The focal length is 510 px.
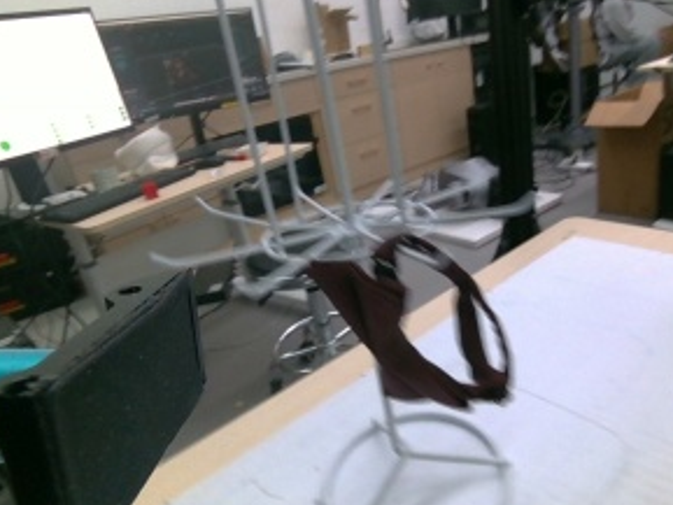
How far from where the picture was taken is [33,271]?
249.7 centimetres

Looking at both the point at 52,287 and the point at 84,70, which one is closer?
the point at 84,70

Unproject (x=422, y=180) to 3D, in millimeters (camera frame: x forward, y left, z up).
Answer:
(3205, -556, 461)

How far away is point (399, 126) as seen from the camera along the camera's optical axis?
10.641ft

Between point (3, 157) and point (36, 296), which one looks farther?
point (36, 296)

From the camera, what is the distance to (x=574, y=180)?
287.5 centimetres

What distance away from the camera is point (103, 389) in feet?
0.222

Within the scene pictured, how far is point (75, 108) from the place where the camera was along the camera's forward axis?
61.42 inches

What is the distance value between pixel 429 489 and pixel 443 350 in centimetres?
17.2

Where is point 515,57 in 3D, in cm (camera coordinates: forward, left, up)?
(139.3, -50.8, 55.5)

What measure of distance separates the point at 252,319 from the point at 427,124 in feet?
6.407

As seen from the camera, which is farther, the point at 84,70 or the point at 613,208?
the point at 613,208

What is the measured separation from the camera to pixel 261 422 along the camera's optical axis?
49.3 cm

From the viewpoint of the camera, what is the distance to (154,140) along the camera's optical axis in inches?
68.62

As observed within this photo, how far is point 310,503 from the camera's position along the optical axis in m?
0.372

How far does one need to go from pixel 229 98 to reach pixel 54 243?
1.206 m

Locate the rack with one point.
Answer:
(364, 233)

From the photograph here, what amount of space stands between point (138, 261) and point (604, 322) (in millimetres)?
1651
